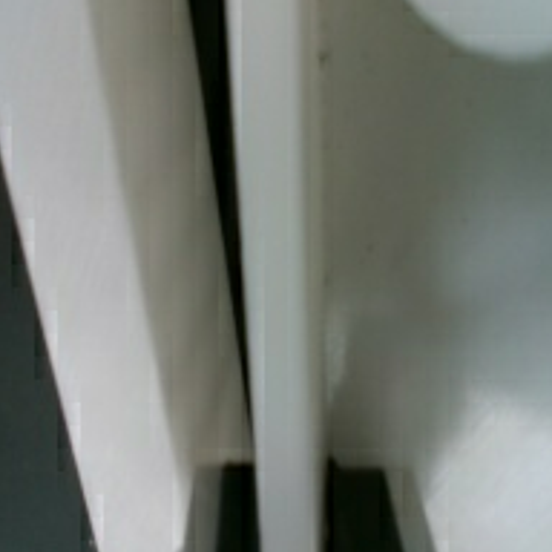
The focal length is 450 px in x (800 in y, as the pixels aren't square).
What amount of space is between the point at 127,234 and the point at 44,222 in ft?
0.047

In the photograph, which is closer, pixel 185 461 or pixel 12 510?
pixel 185 461

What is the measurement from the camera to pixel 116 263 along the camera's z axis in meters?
0.070

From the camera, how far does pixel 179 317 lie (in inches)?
3.13

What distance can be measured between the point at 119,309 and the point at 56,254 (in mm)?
11

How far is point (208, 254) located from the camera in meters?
0.088

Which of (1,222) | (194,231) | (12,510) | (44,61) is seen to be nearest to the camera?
(44,61)

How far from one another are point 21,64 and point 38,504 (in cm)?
9.8

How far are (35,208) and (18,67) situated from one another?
0.012m

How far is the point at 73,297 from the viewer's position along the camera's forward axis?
0.074m

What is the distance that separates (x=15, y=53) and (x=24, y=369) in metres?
0.075

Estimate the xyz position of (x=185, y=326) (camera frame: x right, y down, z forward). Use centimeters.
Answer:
(-1.6, 0.5, 8.1)

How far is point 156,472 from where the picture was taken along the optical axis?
3.15 inches

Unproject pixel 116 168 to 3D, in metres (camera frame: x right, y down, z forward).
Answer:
(-0.023, -0.009, 0.066)

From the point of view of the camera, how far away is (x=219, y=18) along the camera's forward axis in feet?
0.235

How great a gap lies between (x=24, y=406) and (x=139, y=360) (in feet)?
0.239

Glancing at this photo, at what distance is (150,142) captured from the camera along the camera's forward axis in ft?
0.239

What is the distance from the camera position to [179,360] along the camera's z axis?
79 mm

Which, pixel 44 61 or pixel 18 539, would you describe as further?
pixel 18 539

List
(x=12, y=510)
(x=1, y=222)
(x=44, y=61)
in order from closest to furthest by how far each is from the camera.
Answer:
1. (x=44, y=61)
2. (x=1, y=222)
3. (x=12, y=510)

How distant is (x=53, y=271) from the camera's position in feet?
0.240

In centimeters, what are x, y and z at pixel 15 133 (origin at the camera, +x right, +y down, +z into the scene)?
(-3.9, -1.2, 6.8)

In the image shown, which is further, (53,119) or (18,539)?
(18,539)
